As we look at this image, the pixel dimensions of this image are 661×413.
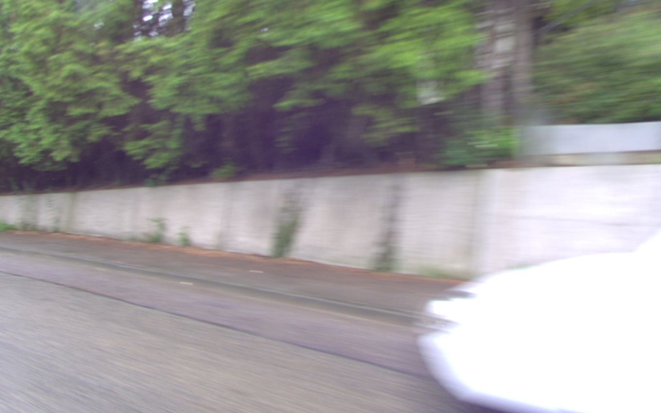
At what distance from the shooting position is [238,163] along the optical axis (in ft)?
36.7

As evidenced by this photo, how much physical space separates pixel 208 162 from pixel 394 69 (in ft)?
19.0

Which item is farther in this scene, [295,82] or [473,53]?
[295,82]

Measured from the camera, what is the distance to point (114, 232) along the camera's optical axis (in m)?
13.3

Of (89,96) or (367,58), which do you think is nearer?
(367,58)

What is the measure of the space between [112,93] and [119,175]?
3572 mm

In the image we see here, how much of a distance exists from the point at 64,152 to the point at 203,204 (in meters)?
3.73

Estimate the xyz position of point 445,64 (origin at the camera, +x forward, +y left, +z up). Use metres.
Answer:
(6.54, -1.33, 1.59)

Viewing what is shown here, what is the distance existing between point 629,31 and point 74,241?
11.8 m

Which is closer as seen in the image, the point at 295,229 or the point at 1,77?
the point at 295,229

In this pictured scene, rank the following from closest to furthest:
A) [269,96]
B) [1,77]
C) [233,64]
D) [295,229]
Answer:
[233,64] → [269,96] → [295,229] → [1,77]

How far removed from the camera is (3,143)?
1404 cm

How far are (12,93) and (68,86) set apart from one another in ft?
17.9

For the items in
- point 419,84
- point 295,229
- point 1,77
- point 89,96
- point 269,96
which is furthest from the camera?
point 1,77

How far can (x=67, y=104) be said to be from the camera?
10.8 metres

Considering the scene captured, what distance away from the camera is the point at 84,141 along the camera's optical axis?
11942 mm

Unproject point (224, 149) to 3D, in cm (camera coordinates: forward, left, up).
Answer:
(1102, 205, 107)

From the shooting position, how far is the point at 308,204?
9565 millimetres

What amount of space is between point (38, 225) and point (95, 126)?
15.9ft

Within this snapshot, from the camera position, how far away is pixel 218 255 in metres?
10.6

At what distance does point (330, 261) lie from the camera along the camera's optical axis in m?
9.12

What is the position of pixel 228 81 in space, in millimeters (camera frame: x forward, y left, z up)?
(7621, 1369, 1640)

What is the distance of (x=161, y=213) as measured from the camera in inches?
482
